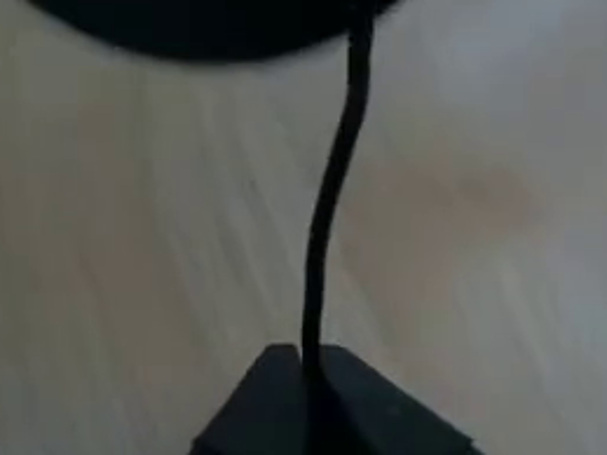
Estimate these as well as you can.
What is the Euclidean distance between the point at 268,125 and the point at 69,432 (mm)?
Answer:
67
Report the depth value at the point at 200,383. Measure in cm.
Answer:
11.7
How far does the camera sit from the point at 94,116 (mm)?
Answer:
137
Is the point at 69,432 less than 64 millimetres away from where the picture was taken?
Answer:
No
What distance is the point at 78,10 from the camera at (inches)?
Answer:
3.2
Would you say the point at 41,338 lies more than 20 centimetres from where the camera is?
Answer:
No
